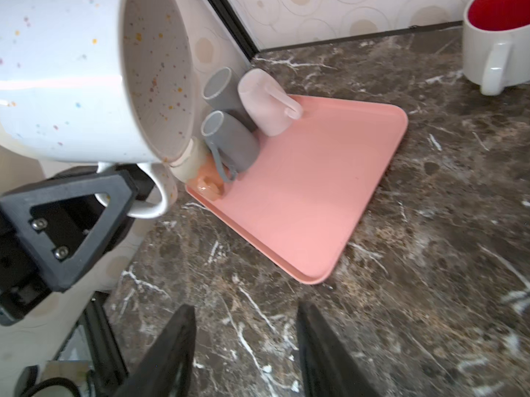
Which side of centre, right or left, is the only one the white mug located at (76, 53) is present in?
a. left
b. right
a. left
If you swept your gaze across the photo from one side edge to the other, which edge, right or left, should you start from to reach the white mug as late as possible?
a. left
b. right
b. right
